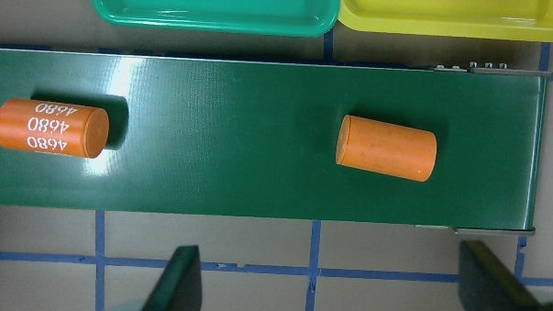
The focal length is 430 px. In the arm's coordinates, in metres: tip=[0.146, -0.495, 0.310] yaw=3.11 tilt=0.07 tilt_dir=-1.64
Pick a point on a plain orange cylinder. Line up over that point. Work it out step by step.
Plain orange cylinder: at (371, 145)
Going straight down, the gripper lands at: (308, 148)
Error right in the image ~ 0.057 m
Error up in the image ~ 0.006 m
Image right, in the arm's axes = (cos(yaw), sin(yaw)) = (cos(3.11), sin(3.11)) = (-1.000, 0.032)
Image up, in the arm's axes = (-sin(yaw), cos(yaw)) = (-0.032, -1.000)
Move = error right * image right + error up * image up = 0.057 * (-1.000, 0.032) + 0.006 * (-0.032, -1.000) = (-0.057, -0.004) m
Goal = tip + move = (0.146, -0.495) + (-0.057, -0.004) = (0.089, -0.499) m
Distance to move = sqrt((-0.057)**2 + (-0.004)**2) = 0.057 m
Already lined up (within 0.02 m)? 0.057 >= 0.02, so no
